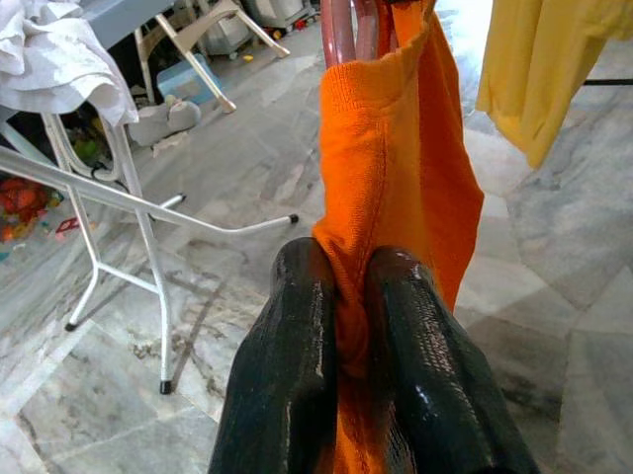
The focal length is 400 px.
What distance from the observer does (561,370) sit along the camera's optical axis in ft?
2.462

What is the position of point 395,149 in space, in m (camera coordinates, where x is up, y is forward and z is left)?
(0.019, 0.089, -0.016)

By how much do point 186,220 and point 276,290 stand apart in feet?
3.083

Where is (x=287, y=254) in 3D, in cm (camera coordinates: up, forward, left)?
(-0.4, 7.8, 0.7)

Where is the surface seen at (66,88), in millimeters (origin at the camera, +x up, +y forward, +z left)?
(196, 526, 339)

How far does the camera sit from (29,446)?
949 mm

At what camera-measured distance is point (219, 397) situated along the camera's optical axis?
34.92 inches

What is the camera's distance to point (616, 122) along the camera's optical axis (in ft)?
3.491

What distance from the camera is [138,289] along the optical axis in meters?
1.196

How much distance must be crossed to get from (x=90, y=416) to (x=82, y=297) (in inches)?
17.04

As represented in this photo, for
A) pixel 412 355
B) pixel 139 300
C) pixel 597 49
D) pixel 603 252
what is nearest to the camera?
pixel 412 355

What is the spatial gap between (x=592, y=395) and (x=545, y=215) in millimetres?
416

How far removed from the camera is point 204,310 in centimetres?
106.5

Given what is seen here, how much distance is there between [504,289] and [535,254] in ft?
0.382

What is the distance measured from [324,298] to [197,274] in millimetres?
1158

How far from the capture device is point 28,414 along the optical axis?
3.320 feet

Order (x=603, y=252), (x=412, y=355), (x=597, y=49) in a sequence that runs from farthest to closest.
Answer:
1. (x=603, y=252)
2. (x=597, y=49)
3. (x=412, y=355)

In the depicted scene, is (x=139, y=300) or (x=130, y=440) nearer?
(x=130, y=440)

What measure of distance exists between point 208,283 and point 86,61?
70.3 cm

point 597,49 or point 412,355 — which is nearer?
point 412,355

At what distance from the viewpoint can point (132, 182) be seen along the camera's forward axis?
84.9 centimetres

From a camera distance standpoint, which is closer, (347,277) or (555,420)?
(347,277)

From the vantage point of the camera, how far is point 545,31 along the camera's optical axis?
74.3 cm
